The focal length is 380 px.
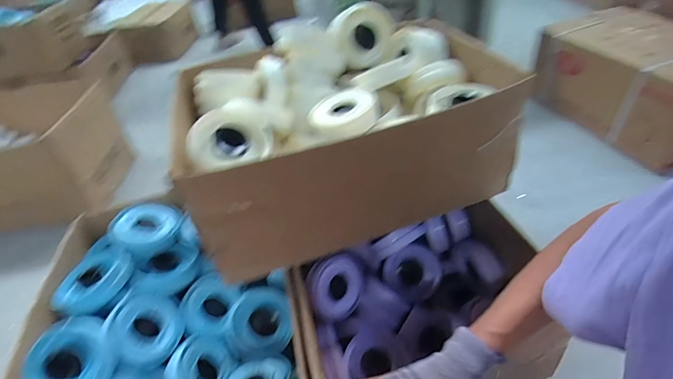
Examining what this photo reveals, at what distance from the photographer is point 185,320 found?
76.9 centimetres

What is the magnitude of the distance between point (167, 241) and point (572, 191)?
129.7 centimetres

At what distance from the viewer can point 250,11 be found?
7.354 ft

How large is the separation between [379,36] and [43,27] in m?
1.869

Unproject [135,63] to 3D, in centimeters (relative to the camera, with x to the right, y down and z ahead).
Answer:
(-129.5, -81.3, 247.9)

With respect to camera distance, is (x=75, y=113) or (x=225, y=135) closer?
(x=225, y=135)

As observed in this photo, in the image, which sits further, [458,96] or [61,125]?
[61,125]

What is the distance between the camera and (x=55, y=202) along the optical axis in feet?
4.415

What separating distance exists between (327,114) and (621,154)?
3.893 feet

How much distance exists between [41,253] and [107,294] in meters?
0.776

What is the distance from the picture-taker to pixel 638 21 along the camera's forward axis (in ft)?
4.747

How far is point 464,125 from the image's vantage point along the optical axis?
58.5 centimetres

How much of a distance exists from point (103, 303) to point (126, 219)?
0.600 feet

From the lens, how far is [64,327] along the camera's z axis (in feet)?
2.140

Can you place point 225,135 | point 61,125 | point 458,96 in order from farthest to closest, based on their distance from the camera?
point 61,125 > point 458,96 > point 225,135

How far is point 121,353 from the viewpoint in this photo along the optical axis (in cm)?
67.3

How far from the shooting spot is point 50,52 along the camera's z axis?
197.3 cm

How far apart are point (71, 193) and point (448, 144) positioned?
52.22 inches

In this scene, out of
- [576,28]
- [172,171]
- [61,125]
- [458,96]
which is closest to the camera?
[172,171]

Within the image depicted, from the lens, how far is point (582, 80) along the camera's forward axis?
140.9 cm

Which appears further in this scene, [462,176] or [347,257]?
[347,257]

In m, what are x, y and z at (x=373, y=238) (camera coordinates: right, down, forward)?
(0.076, 0.097, 0.753)

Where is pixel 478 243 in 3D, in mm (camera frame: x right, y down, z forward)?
(312, 118, 812)
